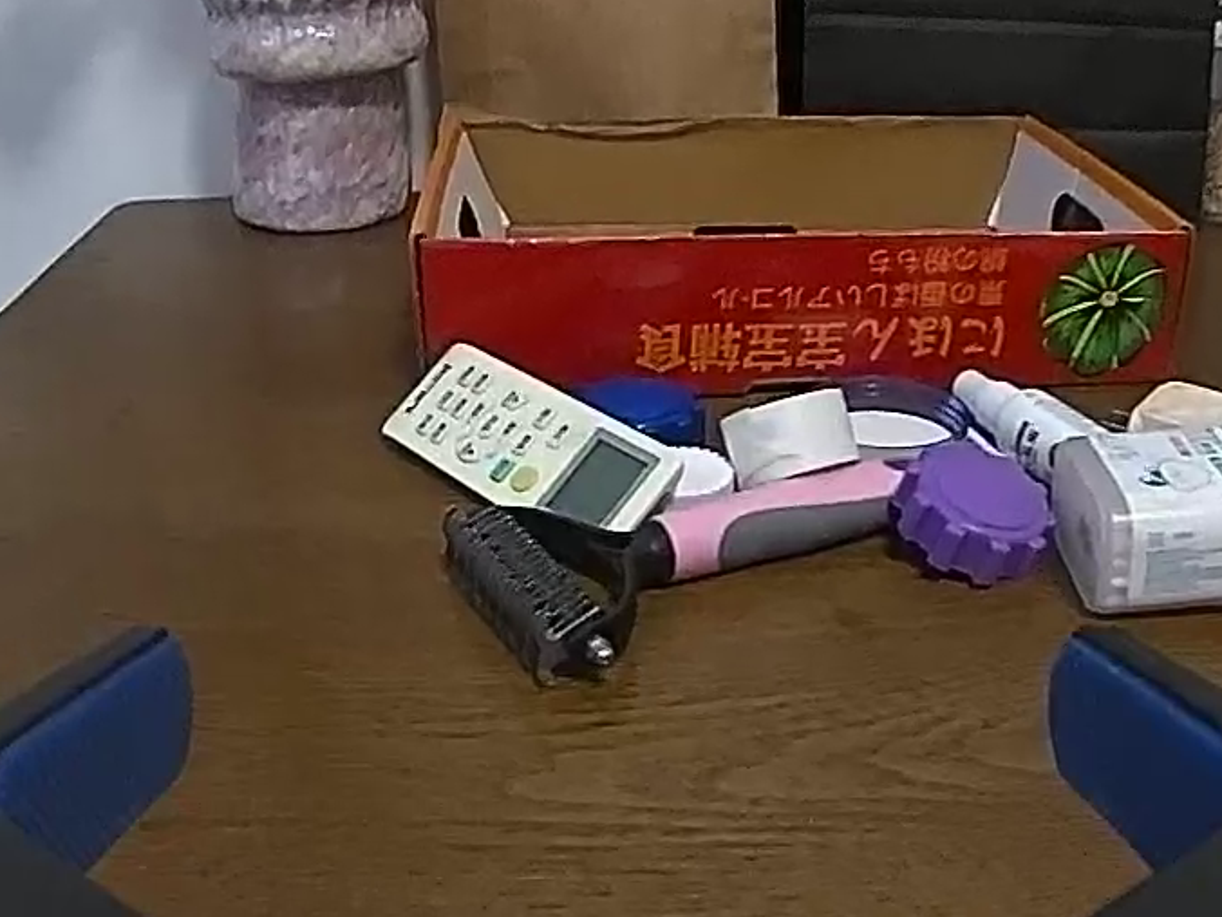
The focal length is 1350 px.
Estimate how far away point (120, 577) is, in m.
0.42
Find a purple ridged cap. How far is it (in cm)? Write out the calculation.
Pixel: (977, 521)
Edge pixels: (901, 487), (1047, 542)
Span in pixels = √((1047 − 901)² + (542 − 487)²) = 156 px
True span ≈ 5.1 cm
Depth = focal length × true span / span in pixels = 1350 × 5.1 / 156 = 44.1 cm
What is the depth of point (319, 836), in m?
0.31
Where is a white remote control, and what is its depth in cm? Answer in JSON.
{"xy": [485, 424], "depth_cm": 49.0}
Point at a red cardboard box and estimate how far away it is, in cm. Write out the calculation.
Pixel: (725, 252)
Edge pixels: (414, 252), (1188, 257)
Span in pixels = √((1188 − 414)² + (257 − 252)²) = 774 px
True span ≈ 32.8 cm
Depth = focal length × true span / span in pixels = 1350 × 32.8 / 774 = 57.2 cm
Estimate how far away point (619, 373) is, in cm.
55.5
